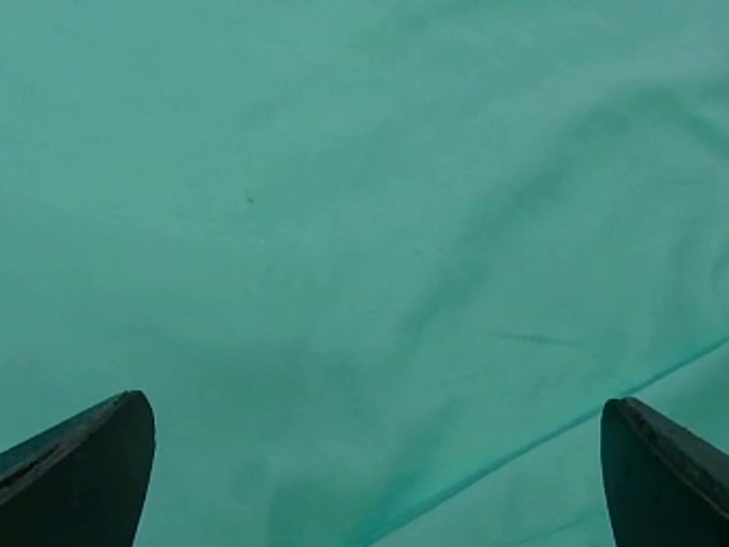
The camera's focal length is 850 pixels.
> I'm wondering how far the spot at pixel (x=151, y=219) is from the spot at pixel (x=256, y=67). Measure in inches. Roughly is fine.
roughly 3 inches
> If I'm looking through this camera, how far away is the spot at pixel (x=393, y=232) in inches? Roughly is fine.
roughly 12 inches
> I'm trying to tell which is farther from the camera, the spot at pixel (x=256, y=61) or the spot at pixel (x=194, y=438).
the spot at pixel (x=256, y=61)
